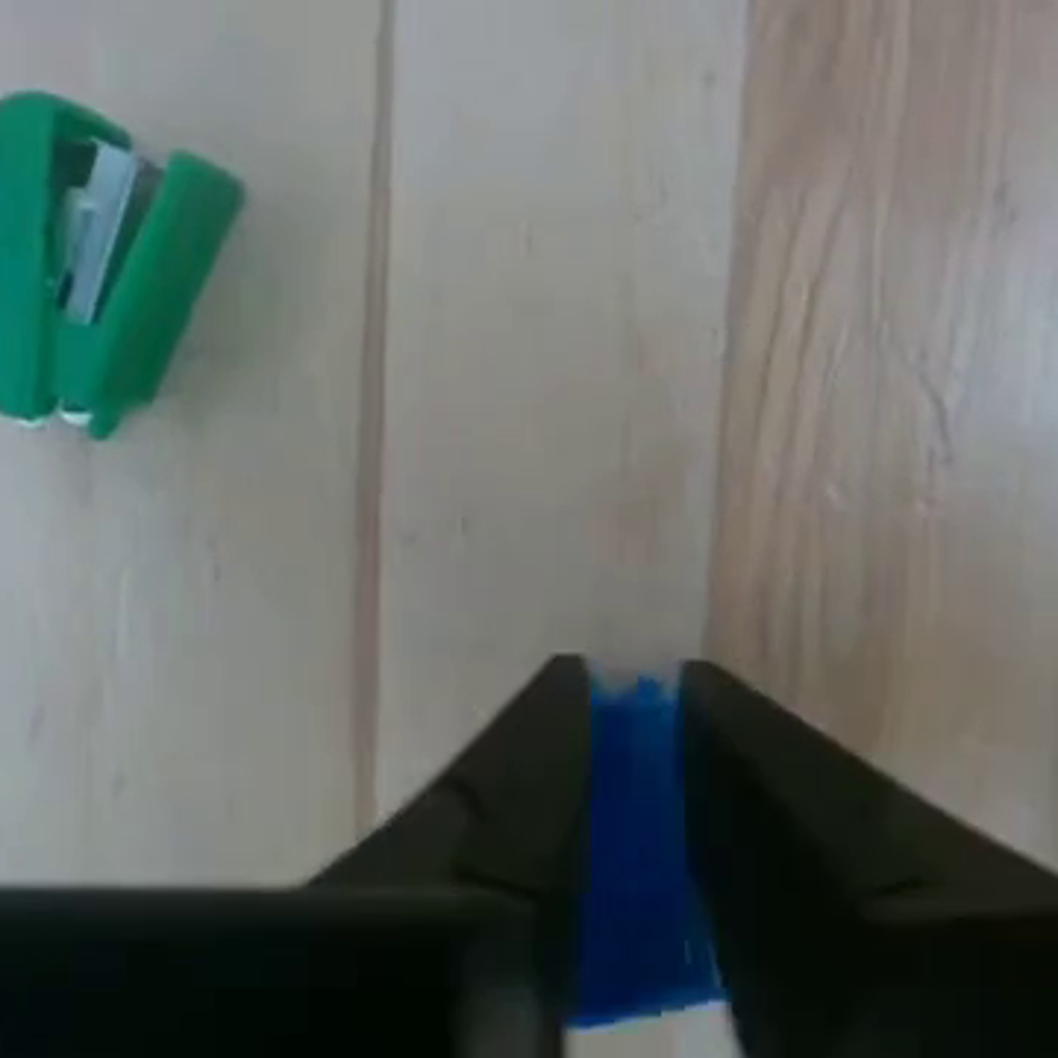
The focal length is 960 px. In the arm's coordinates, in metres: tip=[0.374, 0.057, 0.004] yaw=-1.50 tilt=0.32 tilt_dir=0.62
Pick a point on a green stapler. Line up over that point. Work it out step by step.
Green stapler: pixel (92, 263)
Where the gripper would land: (642, 682)
Gap right in the picture ≈ -0.067 m
Gap up in the picture ≈ 0.051 m
Picture right, in the arm's axes = (cos(yaw), sin(yaw)) = (cos(-1.50), sin(-1.50)) = (0.071, -0.997)
Picture up, in the arm's axes = (-sin(yaw), cos(yaw)) = (0.997, 0.071)
Move = gap right * picture right + gap up * picture up = -0.067 * (0.071, -0.997) + 0.051 * (0.997, 0.071) = (0.046, 0.070) m
Target = tip + move = (0.374, 0.057) + (0.046, 0.070) = (0.420, 0.127) m
Length of the move = sqrt(0.046^2 + 0.070^2) = 0.084 m
Already lined up (within 0.02 m)? 0.084 >= 0.02, so no
